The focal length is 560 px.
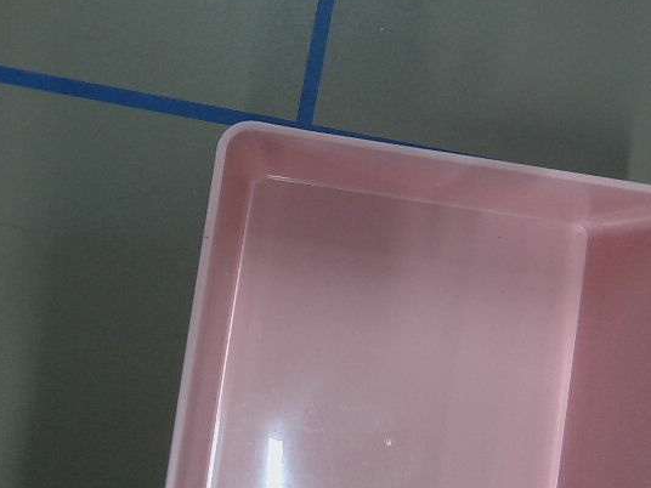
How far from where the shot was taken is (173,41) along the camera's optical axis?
34.8cm

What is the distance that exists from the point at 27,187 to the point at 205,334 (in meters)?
0.16

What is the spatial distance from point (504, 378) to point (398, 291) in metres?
0.09

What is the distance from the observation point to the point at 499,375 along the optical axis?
1.176 feet

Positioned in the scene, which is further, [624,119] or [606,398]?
[624,119]

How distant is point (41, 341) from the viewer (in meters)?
0.34

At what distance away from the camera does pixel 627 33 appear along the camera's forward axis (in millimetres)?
371

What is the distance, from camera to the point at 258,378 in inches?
13.60

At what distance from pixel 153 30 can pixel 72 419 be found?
244mm

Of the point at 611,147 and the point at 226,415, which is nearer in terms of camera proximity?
the point at 226,415

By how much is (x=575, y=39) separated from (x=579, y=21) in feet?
0.04

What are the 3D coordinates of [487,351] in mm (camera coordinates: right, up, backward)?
(103, -68, -358)

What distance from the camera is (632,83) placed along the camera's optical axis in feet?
1.22

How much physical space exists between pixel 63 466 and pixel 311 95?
10.80 inches

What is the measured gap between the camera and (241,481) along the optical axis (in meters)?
0.34

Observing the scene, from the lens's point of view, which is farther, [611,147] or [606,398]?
[611,147]

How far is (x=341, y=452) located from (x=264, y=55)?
0.828ft

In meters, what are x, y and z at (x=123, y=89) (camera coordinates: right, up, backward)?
(-0.125, 0.096, -0.345)

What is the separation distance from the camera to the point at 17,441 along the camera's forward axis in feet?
1.11

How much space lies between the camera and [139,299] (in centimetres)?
34.5

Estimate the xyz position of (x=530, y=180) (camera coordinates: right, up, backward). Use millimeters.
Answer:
(101, 31, -276)
